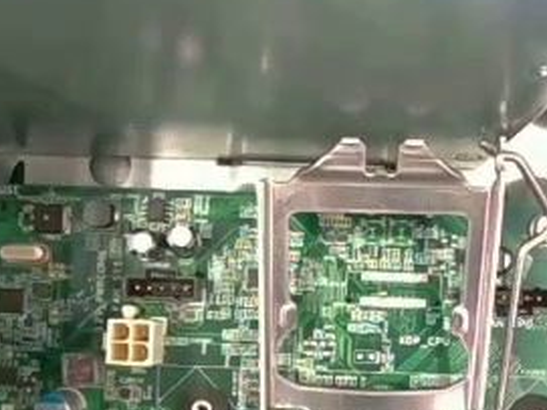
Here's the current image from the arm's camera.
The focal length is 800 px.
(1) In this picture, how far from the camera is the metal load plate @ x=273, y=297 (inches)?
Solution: Approximately 6.6 in
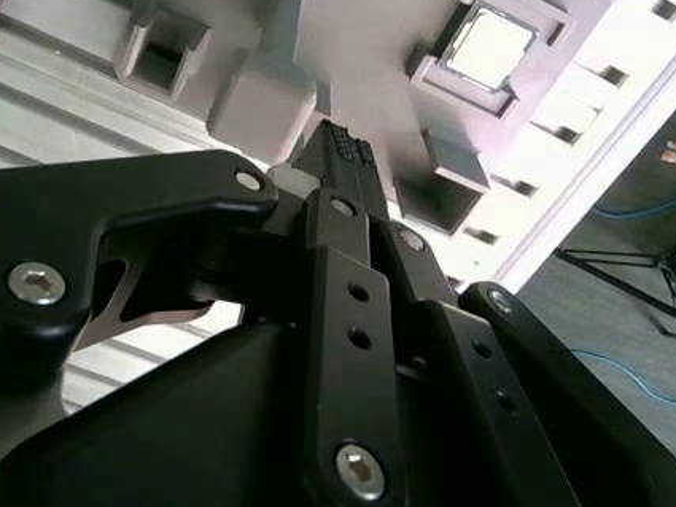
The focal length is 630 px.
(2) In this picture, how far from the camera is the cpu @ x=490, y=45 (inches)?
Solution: Approximately 12.3 in
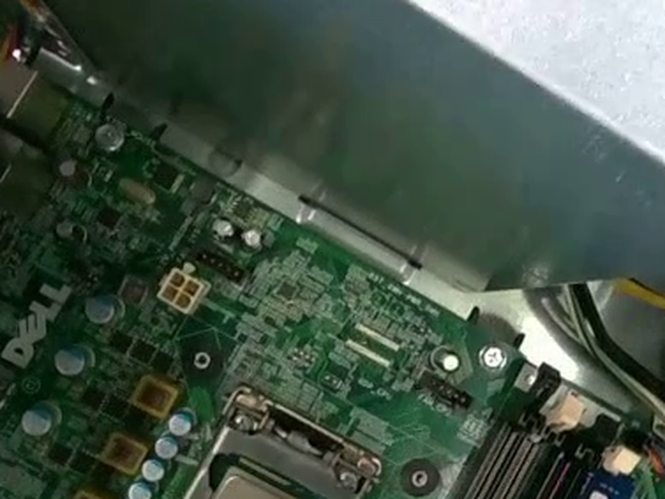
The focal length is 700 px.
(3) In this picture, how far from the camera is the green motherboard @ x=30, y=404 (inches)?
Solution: Approximately 8.1 in
